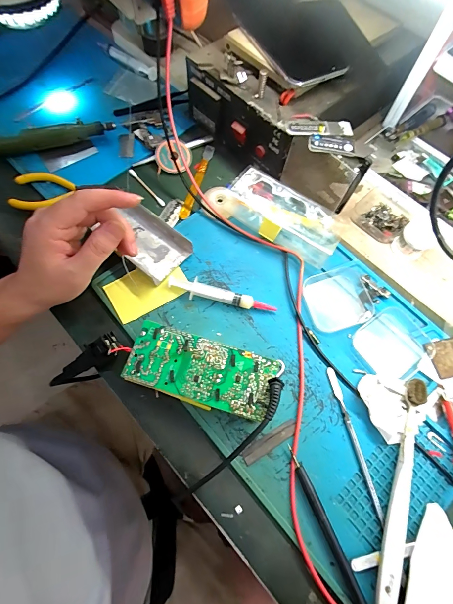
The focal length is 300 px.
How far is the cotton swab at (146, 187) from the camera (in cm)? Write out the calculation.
Opposite edges: (129, 169), (164, 206)
Physical size ~ 6.5 cm
Size in pixels = sqrt((164 - 129)**2 + (206 - 169)**2) = 51 px
Distance from the camera = focal length * physical size / size in pixels = 300 * 6.5 / 51 = 38.2 cm
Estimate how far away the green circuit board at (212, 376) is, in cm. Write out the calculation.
Opposite edges: (130, 351), (269, 394)
Physical size ~ 13.6 cm
Size in pixels = sqrt((269 - 130)**2 + (394 - 351)**2) = 145 px
Distance from the camera = focal length * physical size / size in pixels = 300 * 13.6 / 145 = 28.1 cm
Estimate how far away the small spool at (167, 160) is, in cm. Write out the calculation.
Opposite edges: (154, 156), (192, 156)
Physical size ~ 4.9 cm
Size in pixels = 192 - 154 = 38 px
Distance from the camera = focal length * physical size / size in pixels = 300 * 4.9 / 38 = 38.7 cm
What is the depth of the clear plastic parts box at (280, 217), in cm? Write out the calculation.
Opposite edges: (214, 187), (333, 254)
Physical size ~ 15.7 cm
Size in pixels = sqrt((333 - 214)**2 + (254 - 187)**2) = 137 px
Distance from the camera = focal length * physical size / size in pixels = 300 * 15.7 / 137 = 34.4 cm
